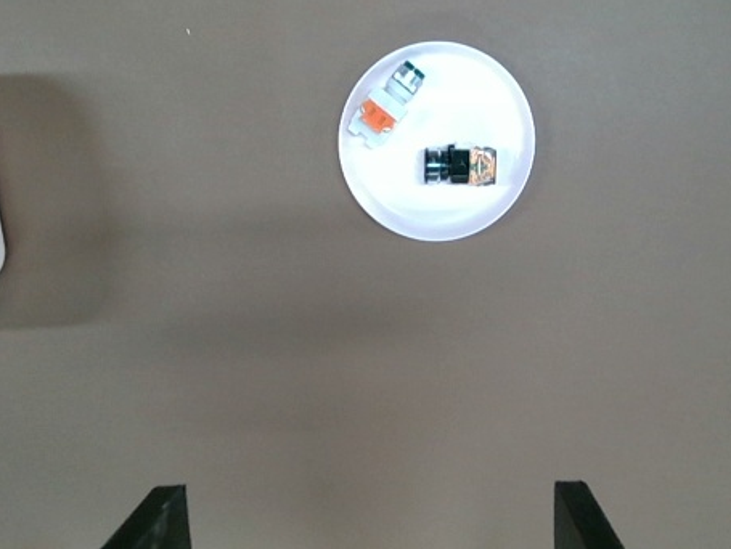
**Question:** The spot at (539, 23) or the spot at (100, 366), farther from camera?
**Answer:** the spot at (100, 366)

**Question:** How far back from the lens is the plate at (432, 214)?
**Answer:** 23.9 inches

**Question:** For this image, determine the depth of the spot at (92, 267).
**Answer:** 26.2 inches

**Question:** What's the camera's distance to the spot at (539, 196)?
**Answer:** 23.3 inches

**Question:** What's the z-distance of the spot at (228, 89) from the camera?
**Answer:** 23.9 inches

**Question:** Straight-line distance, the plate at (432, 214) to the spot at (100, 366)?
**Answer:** 15.5 inches

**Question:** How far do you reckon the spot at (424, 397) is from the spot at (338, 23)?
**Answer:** 15.0 inches

